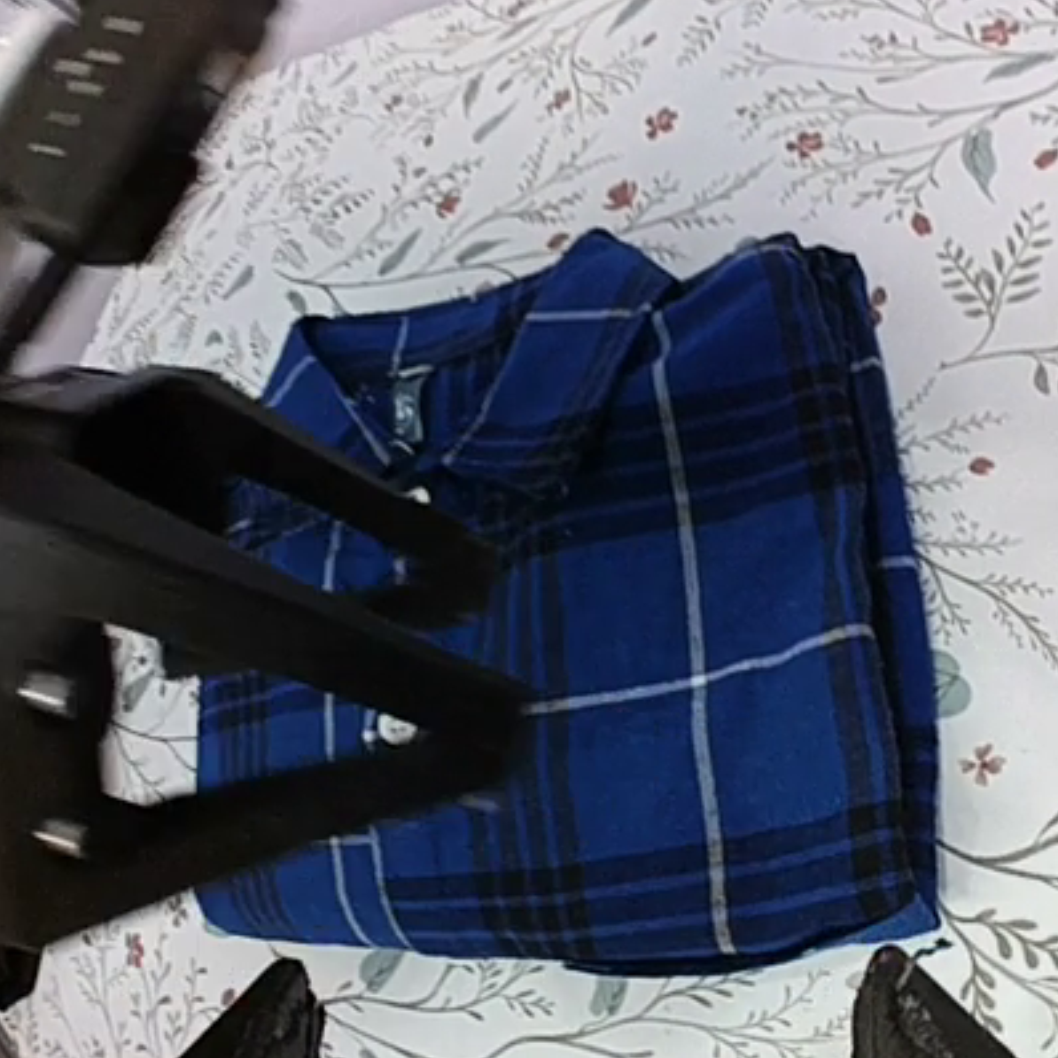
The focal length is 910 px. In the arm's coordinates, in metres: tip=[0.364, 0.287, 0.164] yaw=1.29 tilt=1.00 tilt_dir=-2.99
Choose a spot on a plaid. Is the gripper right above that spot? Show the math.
Plaid: pixel (671, 450)
Spot straight below the gripper: (905, 939)
Gap right in the picture ≈ -0.040 m
Gap up in the picture ≈ 0.137 m
Picture right, in the arm's axes = (cos(yaw), sin(yaw)) = (cos(1.29), sin(1.29)) = (0.277, 0.961)
Picture up, in the arm's axes = (-sin(yaw), cos(yaw)) = (-0.961, 0.277)
Move = gap right * picture right + gap up * picture up = -0.040 * (0.277, 0.961) + 0.137 * (-0.961, 0.277) = (-0.143, 0.000) m
Target = tip + move = (0.364, 0.287) + (-0.143, 0.000) = (0.221, 0.287) m
Length of the move = sqrt((-0.143)^2 + 0.000^2) = 0.143 m
Lined up (within 0.02 m)? 0.143 >= 0.02, so no
